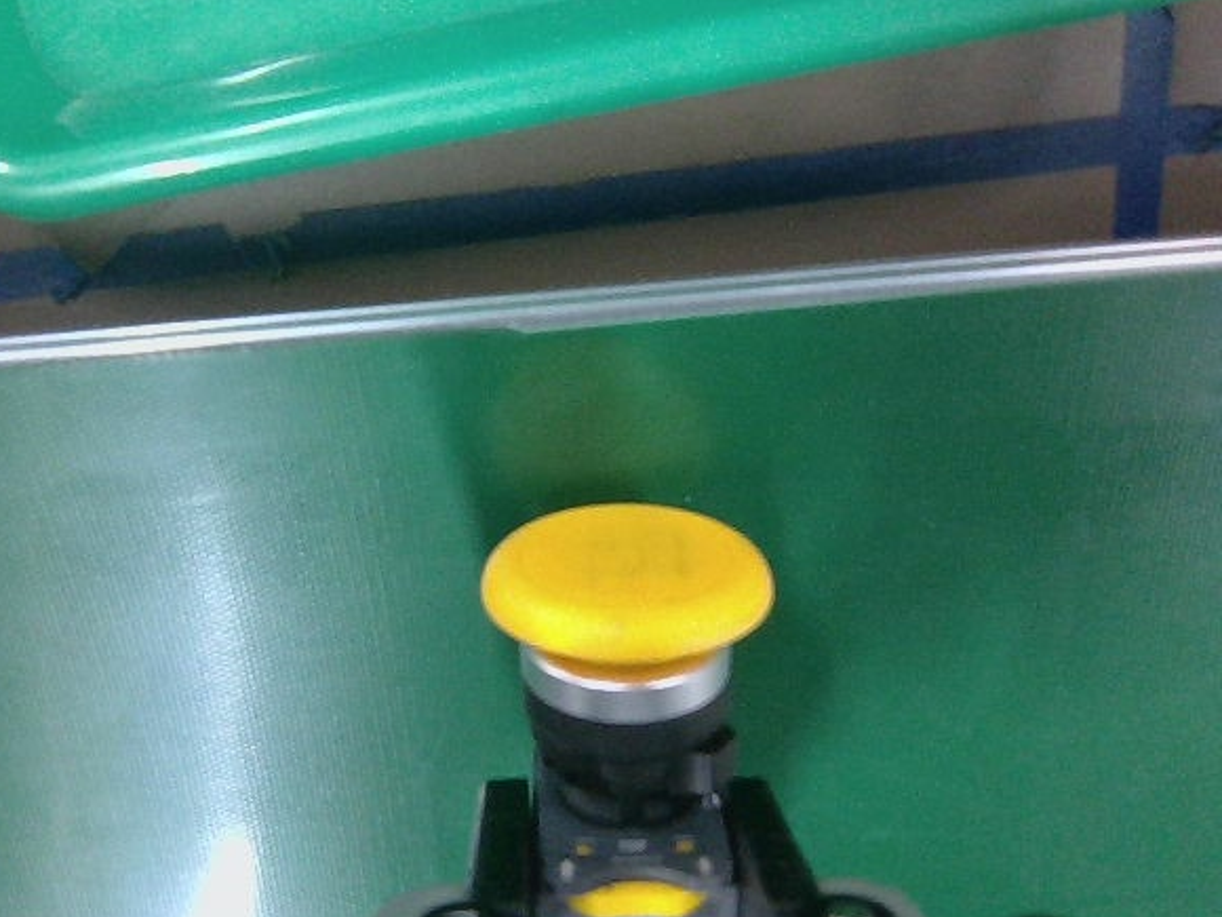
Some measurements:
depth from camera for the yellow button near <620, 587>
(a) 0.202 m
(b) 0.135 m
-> (b) 0.135 m
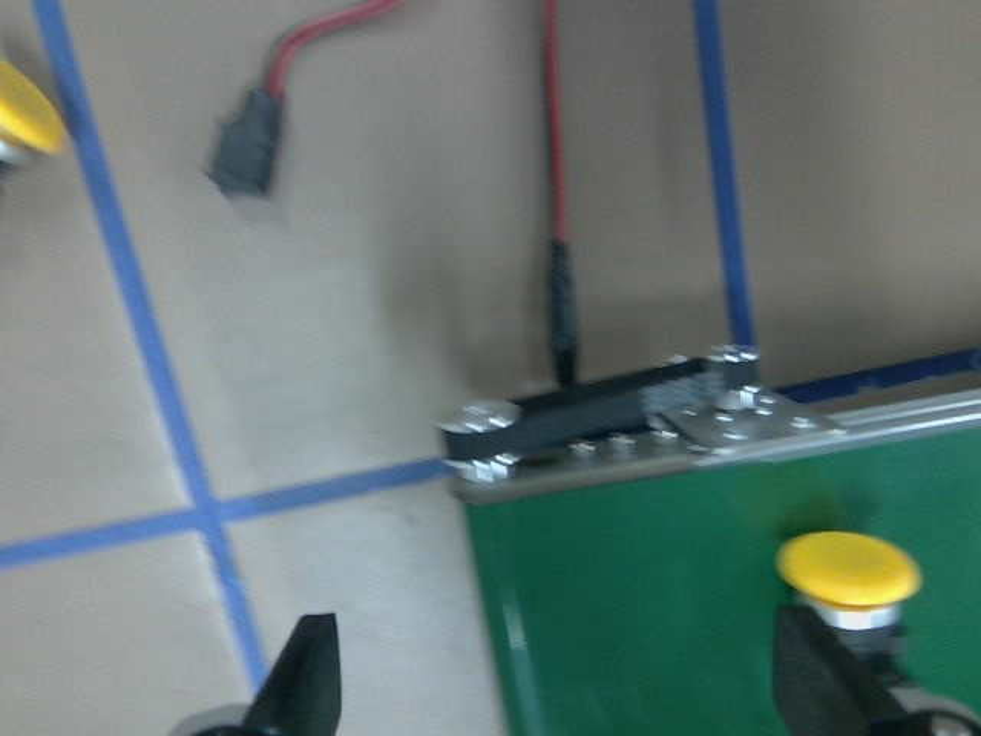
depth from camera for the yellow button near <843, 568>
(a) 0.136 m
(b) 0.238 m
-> (b) 0.238 m
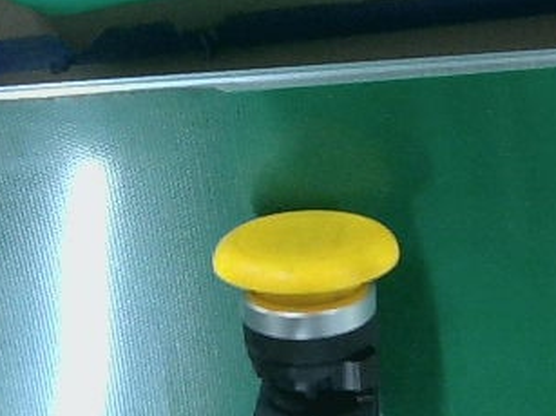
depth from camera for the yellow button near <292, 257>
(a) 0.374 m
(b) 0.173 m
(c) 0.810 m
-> (b) 0.173 m
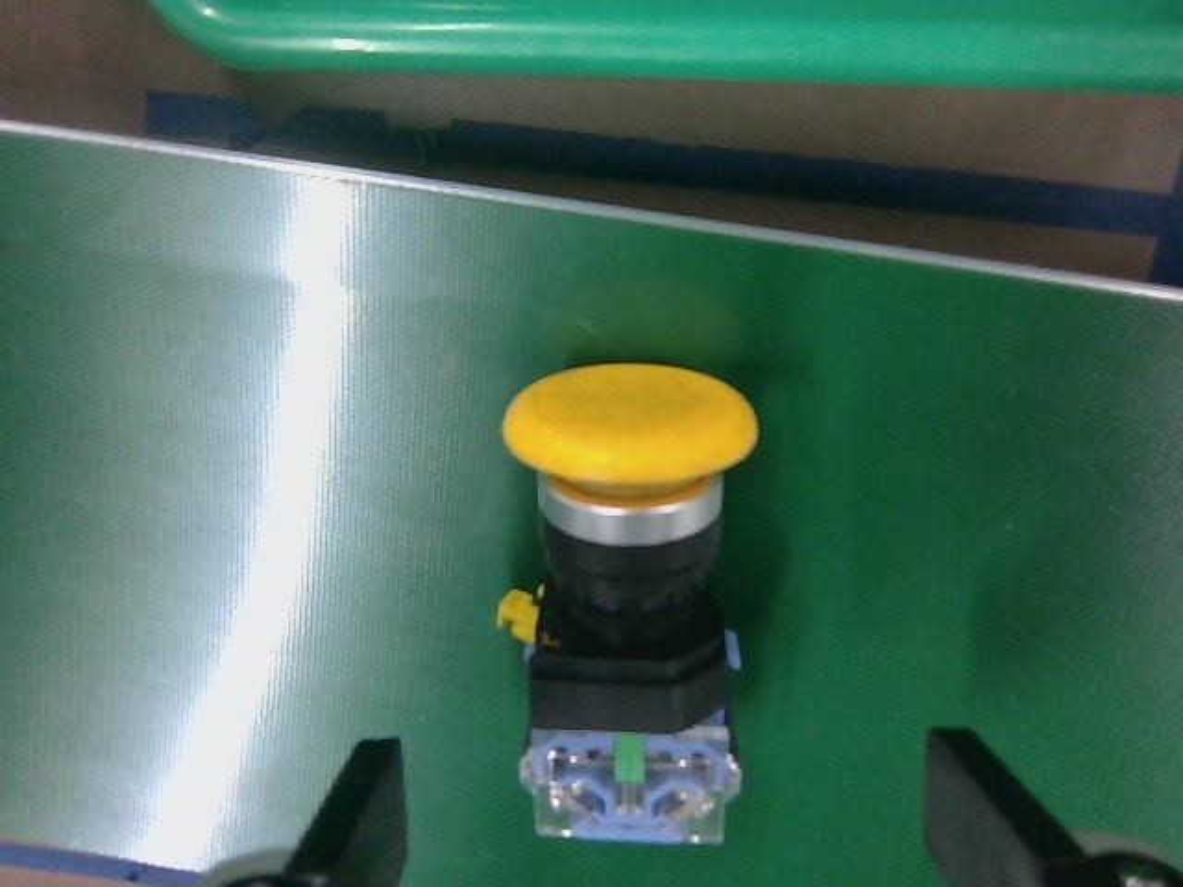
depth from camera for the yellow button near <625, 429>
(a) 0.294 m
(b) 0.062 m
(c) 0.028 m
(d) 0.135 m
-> (d) 0.135 m
